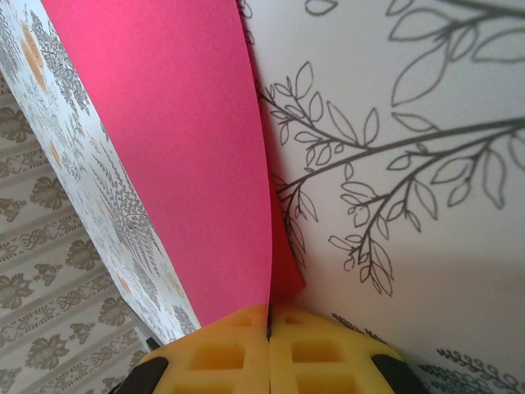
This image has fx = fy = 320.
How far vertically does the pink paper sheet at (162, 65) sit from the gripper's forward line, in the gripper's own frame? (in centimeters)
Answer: Up: 6.7 centimetres
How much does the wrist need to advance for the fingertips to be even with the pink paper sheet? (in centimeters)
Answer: 2.4 centimetres
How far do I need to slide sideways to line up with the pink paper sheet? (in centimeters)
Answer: Left: 2.9 centimetres
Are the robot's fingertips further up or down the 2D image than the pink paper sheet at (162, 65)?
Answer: Down
